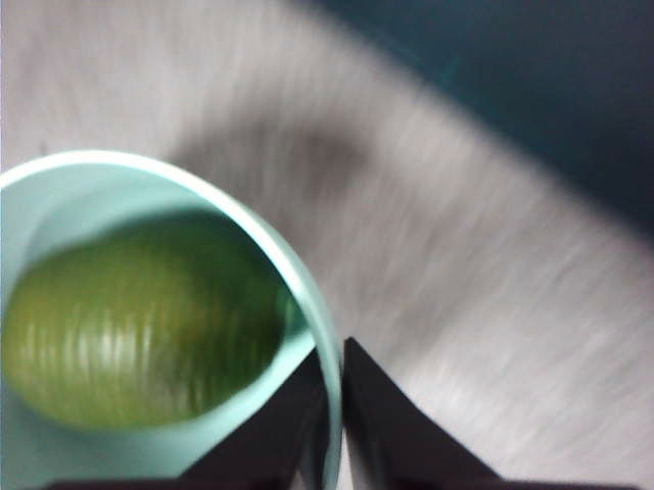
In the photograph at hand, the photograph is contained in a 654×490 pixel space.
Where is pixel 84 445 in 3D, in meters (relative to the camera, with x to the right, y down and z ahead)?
(-0.071, 0.057, 0.130)

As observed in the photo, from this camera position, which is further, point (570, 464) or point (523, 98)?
point (570, 464)

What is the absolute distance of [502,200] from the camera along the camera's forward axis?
0.516 ft

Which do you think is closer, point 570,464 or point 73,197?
point 73,197

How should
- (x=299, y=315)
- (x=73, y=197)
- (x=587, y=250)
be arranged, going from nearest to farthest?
(x=73, y=197) < (x=299, y=315) < (x=587, y=250)

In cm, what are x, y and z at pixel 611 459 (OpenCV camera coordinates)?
(9.9, 7.8, 16.6)

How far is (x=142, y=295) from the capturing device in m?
0.11

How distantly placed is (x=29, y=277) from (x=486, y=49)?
145 mm

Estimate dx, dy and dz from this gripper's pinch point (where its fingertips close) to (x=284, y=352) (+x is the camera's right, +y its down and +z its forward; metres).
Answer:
(-0.015, 0.001, 0.008)

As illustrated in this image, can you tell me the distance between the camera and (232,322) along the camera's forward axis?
4.45 inches

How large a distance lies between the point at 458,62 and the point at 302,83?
2.05 inches

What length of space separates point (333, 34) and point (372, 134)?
35 millimetres

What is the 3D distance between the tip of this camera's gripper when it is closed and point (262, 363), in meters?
0.02

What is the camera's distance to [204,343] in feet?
0.36

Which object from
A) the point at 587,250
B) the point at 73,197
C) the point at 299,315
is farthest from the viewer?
the point at 587,250

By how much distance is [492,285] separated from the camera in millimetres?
162

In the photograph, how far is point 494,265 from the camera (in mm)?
161

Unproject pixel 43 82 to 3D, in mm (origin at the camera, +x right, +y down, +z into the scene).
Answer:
(-109, -61, 173)

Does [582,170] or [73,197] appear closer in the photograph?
[73,197]

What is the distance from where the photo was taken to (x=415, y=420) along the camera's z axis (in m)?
0.08

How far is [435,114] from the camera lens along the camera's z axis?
6.12 inches

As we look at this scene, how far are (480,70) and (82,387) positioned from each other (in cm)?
14.3

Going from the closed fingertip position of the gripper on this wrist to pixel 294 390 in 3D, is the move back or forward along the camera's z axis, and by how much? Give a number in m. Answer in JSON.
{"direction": "back", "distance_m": 0.031}

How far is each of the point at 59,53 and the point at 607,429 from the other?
0.790ft

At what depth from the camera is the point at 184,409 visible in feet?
0.35

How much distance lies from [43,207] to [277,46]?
0.302 ft

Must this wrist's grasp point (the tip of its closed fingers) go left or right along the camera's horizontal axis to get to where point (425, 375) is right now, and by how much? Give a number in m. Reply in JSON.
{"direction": "right", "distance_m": 0.032}
